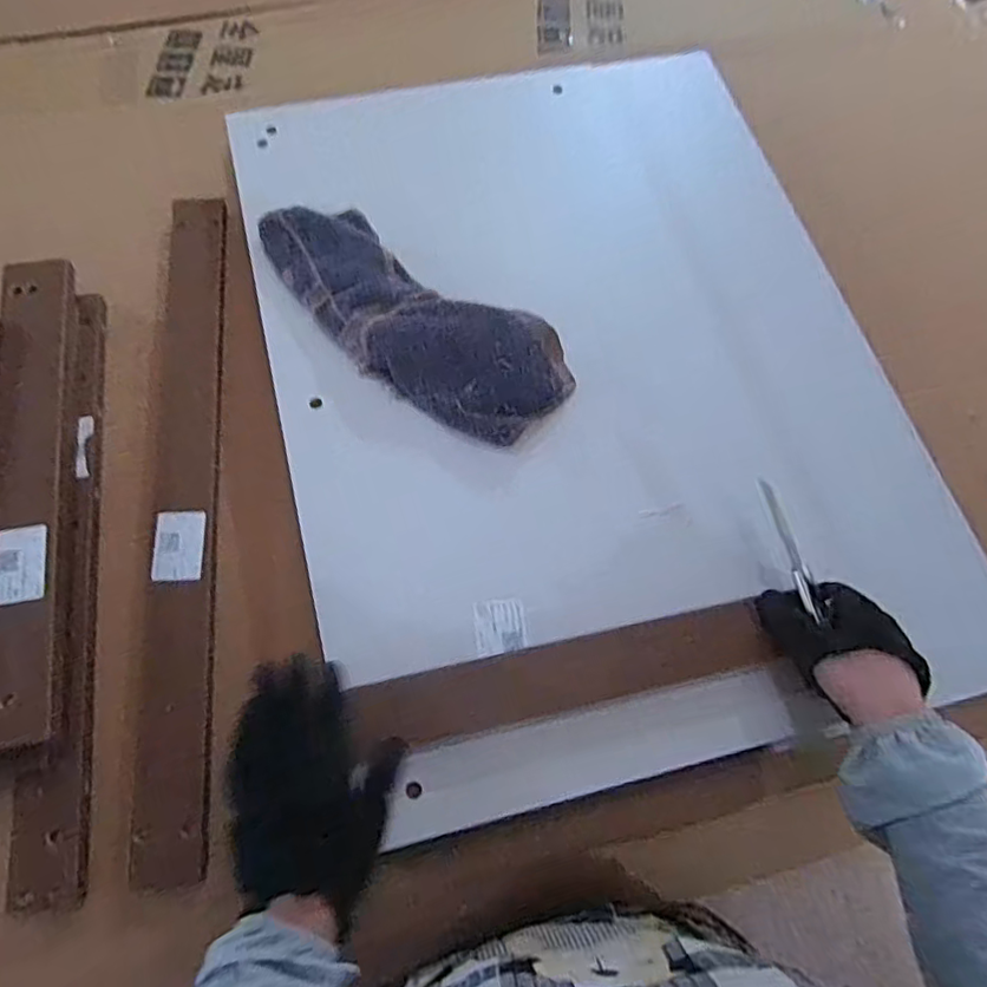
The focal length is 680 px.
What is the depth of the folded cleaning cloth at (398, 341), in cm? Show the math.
Edges: (258, 221), (563, 403)
Physical size: about 31.7 cm
Size in the image = sqrt((563 - 258)^2 + (403 - 221)^2) = 355 px
Distance = focal length * physical size / size in the image = 680 * 31.7 / 355 = 60.7 cm
